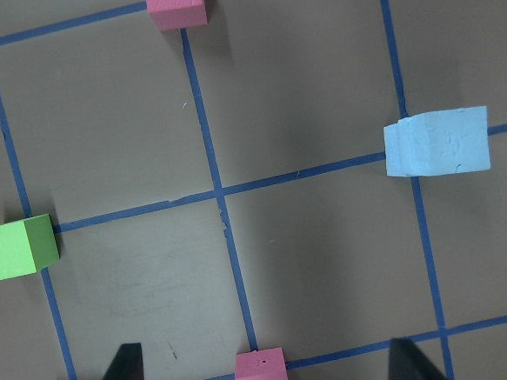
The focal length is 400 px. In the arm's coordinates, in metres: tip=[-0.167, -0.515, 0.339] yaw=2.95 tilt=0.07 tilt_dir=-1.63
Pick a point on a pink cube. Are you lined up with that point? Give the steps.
Pink cube: pixel (172, 11)
Going straight down, the gripper lands at: (246, 237)
Gap right in the image ~ -0.078 m
Gap up in the image ~ 0.255 m
Image right, in the arm's axes = (cos(yaw), sin(yaw)) = (cos(2.95), sin(2.95)) = (-0.982, 0.190)
Image up, in the arm's axes = (-sin(yaw), cos(yaw)) = (-0.190, -0.982)
Move = gap right * image right + gap up * image up = -0.078 * (-0.982, 0.190) + 0.255 * (-0.190, -0.982) = (0.028, -0.265) m
Goal = tip + move = (-0.167, -0.515) + (0.028, -0.265) = (-0.139, -0.780) m
Distance to move = sqrt(0.028**2 + (-0.265)**2) = 0.266 m
Lined up (within 0.02 m)? 0.266 >= 0.02, so no
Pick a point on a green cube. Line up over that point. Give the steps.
Green cube: pixel (16, 249)
Going straight down, the gripper lands at: (246, 237)
Gap right in the image ~ -0.261 m
Gap up in the image ~ -0.002 m
Image right, in the arm's axes = (cos(yaw), sin(yaw)) = (cos(2.95), sin(2.95)) = (-0.982, 0.190)
Image up, in the arm's axes = (-sin(yaw), cos(yaw)) = (-0.190, -0.982)
Move = gap right * image right + gap up * image up = -0.261 * (-0.982, 0.190) + (-0.002) * (-0.190, -0.982) = (0.257, -0.048) m
Goal = tip + move = (-0.167, -0.515) + (0.257, -0.048) = (0.090, -0.563) m
Distance to move = sqrt(0.257**2 + (-0.048)**2) = 0.261 m
Lined up before moving (within 0.02 m)? 0.261 >= 0.02, so no
